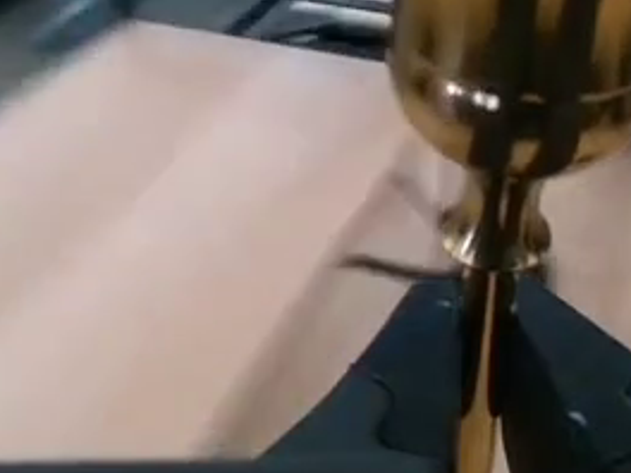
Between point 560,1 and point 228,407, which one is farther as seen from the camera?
point 228,407

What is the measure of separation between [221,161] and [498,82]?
0.267 m

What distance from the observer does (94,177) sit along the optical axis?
1.084ft

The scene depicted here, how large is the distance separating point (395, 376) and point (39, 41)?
9.130ft

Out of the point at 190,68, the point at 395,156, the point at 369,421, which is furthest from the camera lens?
the point at 190,68

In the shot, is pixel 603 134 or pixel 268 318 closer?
pixel 603 134

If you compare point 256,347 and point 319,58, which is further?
point 319,58

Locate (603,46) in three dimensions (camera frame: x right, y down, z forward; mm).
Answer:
(28, -18, 70)

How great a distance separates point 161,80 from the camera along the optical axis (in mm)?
391

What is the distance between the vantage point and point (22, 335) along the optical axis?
0.265 metres

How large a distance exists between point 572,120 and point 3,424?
0.210 m

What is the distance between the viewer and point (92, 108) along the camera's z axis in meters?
0.373

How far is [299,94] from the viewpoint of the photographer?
0.375 metres

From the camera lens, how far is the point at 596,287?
1.515 feet

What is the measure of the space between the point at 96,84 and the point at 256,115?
0.088 metres

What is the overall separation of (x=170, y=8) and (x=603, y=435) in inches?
114.89

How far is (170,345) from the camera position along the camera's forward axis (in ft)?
0.843

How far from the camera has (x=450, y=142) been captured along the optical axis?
8.1 cm

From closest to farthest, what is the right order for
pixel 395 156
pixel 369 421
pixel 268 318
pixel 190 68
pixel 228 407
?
1. pixel 369 421
2. pixel 228 407
3. pixel 268 318
4. pixel 395 156
5. pixel 190 68

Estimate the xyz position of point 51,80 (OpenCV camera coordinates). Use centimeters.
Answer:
(-12.9, -7.8, 39.5)

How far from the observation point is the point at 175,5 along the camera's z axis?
2821mm

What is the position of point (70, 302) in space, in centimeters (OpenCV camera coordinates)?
(-8.2, 2.2, 27.5)

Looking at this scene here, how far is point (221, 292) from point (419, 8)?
0.207 m
